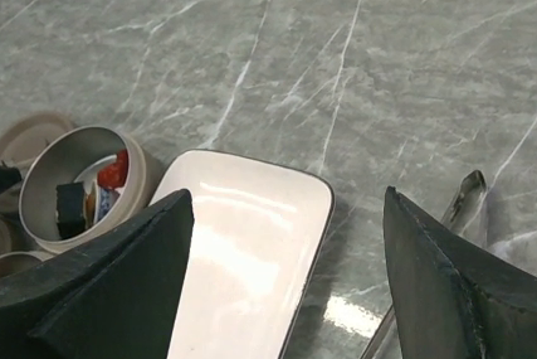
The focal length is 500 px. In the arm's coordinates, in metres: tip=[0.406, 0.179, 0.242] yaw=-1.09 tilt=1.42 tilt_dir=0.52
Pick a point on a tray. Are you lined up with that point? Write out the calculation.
Tray: pixel (230, 307)
Going straight down, the gripper lands at: (395, 334)
Gap right in the image ≈ -0.120 m
Gap up in the image ≈ 0.023 m
Image right, in the arm's axes = (cos(yaw), sin(yaw)) = (cos(-1.09), sin(-1.09)) = (0.462, -0.887)
Image up, in the arm's axes = (-sin(yaw), cos(yaw)) = (0.887, 0.462)
Move = gap right · image right + gap up · image up = -0.120 · (0.462, -0.887) + 0.023 · (0.887, 0.462) = (-0.035, 0.117) m
Goal = tip + move = (0.406, 0.179) + (-0.035, 0.117) = (0.371, 0.296) m
Distance to move = √((-0.035)² + 0.117²) = 0.122 m
Lined up (within 0.02 m)? 0.122 ≥ 0.02, so no
